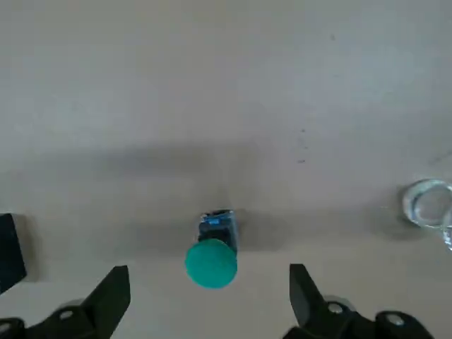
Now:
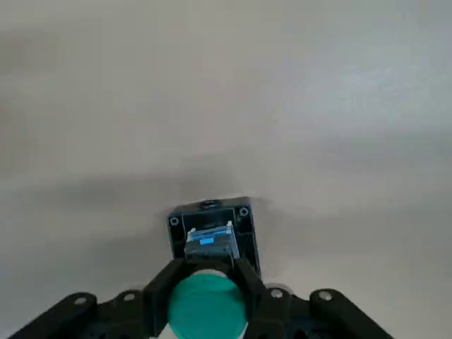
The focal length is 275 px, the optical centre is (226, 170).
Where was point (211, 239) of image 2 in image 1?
moved
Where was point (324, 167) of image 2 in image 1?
[66, 192]
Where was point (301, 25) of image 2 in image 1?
[35, 66]
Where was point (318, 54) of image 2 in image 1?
[53, 92]
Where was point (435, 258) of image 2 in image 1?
[163, 276]
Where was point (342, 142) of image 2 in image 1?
[79, 171]
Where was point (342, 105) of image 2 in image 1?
[76, 139]
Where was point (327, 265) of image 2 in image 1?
[76, 275]
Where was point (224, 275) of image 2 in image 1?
on the gripper
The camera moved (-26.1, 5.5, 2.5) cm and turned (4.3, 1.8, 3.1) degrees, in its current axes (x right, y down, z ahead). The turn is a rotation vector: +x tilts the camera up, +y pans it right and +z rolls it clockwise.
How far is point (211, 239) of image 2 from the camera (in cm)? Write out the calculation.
Match in image 1: it moved, so can't triangulate
Depth: about 15.6 cm
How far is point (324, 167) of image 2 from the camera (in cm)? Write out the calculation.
Match in image 1: (66, 192)
Lens distortion: small
With the camera's turn undone = (66, 192) rotated by (-4.3, -1.8, -3.1) degrees = (55, 223)
Parallax in x = 55 - 324 = -269 px
Pixels from centre = 55 - 226 = -171 px
Depth = (focal length * move right - pixels from centre * move ahead) / parallax = (275 * (-26.1) - (-171) * 2.5) / (-269) = (-7177.5 - (-427.5)) / (-269) = -6750 / (-269) = 25.1 cm
